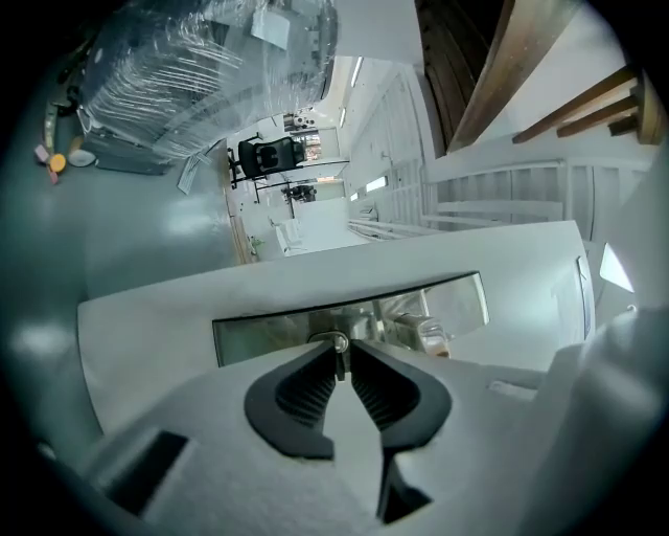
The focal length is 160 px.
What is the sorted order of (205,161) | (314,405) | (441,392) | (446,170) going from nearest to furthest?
(441,392), (314,405), (205,161), (446,170)

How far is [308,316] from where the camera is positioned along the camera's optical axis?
0.435ft

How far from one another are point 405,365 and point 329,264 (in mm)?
106

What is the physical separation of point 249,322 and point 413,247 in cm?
18.5

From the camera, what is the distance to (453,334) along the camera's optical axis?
0.474 feet

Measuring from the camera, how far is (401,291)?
0.484 ft

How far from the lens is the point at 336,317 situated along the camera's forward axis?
133mm

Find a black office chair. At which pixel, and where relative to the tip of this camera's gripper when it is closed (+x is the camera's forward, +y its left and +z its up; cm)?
(266,156), offset (176.3, 100.4, 163.1)

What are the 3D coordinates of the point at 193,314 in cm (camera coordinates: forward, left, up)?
(13.4, 15.5, -5.2)

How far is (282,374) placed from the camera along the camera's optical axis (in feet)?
0.213

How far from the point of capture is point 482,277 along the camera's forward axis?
0.167 metres

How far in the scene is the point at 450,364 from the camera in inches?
2.47

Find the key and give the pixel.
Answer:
[340,343]

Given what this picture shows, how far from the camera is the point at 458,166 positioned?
1.173 meters

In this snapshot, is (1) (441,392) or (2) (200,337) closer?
(1) (441,392)

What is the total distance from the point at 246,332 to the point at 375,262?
0.142 m

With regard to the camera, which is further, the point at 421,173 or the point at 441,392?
the point at 421,173

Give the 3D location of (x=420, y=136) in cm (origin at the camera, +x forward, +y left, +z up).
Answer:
(157.9, -111.4, 172.1)

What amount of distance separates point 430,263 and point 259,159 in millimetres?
2598
